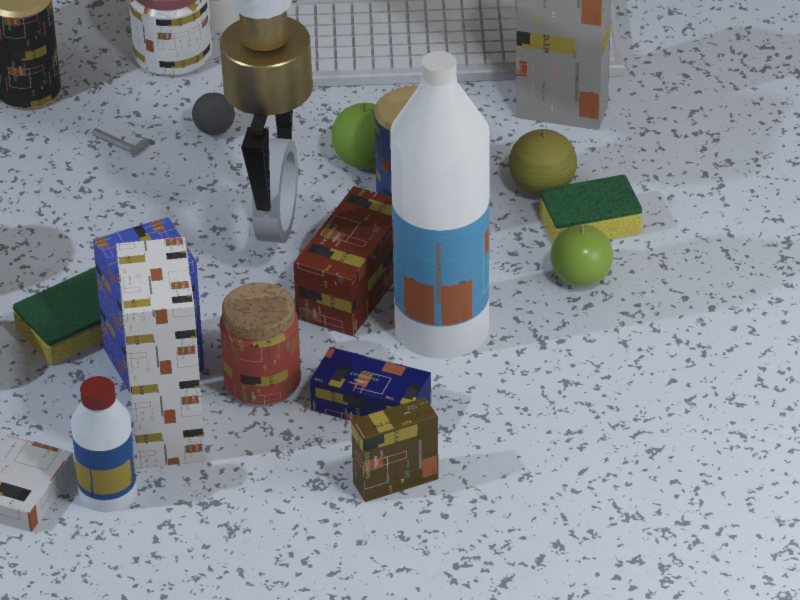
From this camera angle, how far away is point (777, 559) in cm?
291.4

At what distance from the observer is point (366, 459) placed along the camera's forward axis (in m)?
2.941

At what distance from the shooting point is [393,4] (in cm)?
350.3

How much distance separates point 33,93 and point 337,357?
52.3 centimetres

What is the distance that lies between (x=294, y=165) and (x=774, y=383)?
1.644ft

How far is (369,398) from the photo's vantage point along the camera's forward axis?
3026mm

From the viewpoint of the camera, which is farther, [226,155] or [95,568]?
[226,155]

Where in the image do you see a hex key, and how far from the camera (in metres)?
(120, 142), 3.353 metres

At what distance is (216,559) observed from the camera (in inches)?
115.15

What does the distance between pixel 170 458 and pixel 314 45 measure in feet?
2.002

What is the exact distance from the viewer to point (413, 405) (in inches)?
116.27

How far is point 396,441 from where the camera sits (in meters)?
2.942

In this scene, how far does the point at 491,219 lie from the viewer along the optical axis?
3.265 meters

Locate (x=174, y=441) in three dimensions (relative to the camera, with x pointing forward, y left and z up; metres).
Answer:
(2.996, 0.200, -0.126)

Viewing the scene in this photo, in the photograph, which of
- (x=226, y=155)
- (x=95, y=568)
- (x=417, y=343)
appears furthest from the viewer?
(x=226, y=155)

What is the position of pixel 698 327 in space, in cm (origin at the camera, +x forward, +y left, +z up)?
(314.2, -27.8, -2.6)

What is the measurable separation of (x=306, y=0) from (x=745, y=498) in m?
0.852
